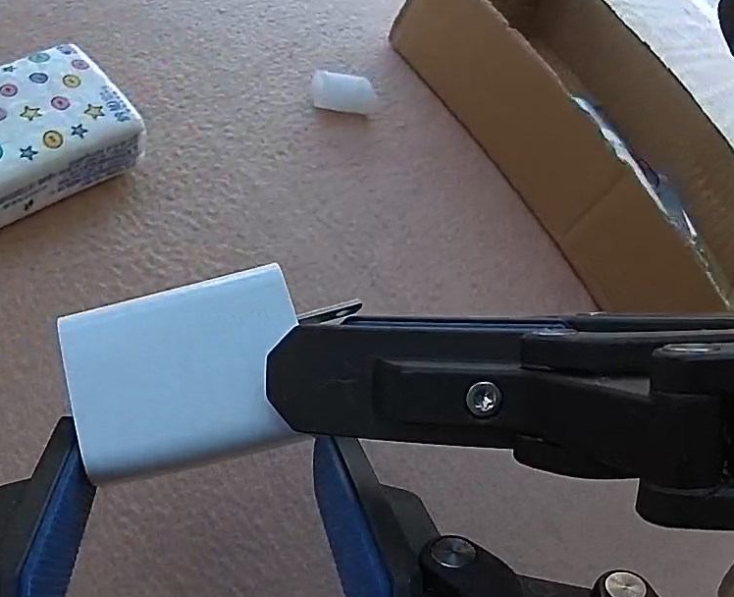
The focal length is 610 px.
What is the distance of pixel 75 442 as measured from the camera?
0.319ft

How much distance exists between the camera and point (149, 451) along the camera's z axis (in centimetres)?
9.8

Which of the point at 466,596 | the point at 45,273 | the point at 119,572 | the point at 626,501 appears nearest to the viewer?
the point at 466,596

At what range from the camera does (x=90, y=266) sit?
18.5 centimetres

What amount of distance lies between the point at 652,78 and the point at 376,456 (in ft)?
1.103

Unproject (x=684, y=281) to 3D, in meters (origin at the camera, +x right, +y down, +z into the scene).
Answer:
(0.147, -0.006, 0.251)

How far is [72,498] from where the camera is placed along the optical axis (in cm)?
8.8

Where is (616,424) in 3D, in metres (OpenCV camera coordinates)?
(0.029, 0.014, 0.064)

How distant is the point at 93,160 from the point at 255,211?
6.6 cm

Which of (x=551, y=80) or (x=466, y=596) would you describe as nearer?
(x=466, y=596)

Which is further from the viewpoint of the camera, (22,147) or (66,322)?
(22,147)

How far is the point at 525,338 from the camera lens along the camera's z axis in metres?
0.084

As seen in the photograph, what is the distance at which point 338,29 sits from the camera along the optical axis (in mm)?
318

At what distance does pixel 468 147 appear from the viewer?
311 mm

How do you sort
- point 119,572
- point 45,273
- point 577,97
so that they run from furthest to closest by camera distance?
point 577,97
point 45,273
point 119,572

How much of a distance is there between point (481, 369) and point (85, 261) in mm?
150

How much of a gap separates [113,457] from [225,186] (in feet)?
0.490

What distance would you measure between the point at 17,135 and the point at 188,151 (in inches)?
2.97

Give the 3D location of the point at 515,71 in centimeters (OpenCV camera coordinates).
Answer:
(7.7, -10.7, 27.6)

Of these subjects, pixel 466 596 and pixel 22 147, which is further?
pixel 22 147

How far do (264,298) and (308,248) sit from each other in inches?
4.86

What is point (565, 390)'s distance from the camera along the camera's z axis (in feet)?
0.243

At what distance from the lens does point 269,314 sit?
0.108 meters
